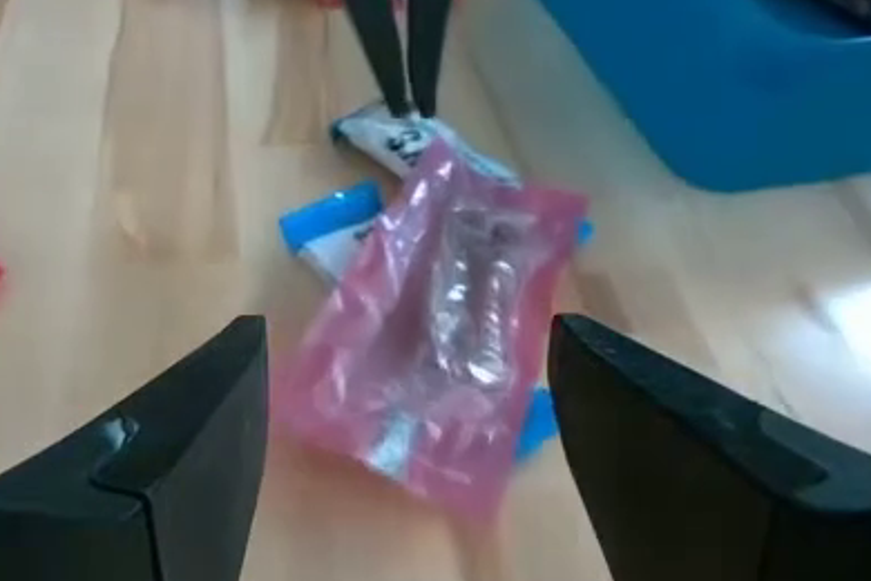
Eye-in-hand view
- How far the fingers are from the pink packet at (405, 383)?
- 2.7 in.
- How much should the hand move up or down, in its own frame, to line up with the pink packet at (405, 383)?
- Down: 1.6 in.
